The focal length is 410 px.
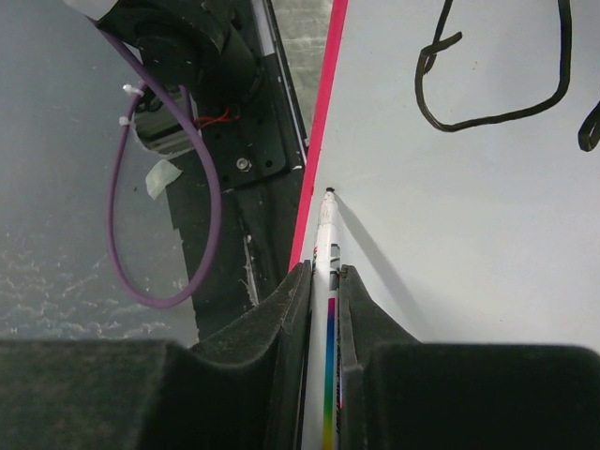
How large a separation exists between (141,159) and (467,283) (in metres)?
0.323

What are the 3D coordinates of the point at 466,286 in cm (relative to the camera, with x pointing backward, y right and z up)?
(-16.8, 7.1, -2.6)

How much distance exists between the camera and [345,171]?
0.592 feet

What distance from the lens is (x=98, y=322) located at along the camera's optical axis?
0.371 metres

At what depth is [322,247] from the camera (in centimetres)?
14.8

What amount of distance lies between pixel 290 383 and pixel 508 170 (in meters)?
0.112

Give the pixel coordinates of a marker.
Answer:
(326, 220)

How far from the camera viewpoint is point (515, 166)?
14.2 cm

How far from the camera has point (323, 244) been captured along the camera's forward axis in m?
0.149

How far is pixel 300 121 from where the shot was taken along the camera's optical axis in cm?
34.9

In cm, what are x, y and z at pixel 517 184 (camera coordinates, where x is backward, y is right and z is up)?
(-14.3, 8.1, 1.5)

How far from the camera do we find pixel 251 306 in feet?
1.075

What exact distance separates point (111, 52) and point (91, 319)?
0.262 m

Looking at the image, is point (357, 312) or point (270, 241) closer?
point (357, 312)

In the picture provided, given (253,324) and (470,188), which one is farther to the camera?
(470,188)

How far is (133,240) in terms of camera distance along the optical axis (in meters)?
0.376

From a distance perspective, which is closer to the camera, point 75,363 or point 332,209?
point 75,363

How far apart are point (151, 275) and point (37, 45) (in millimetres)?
300
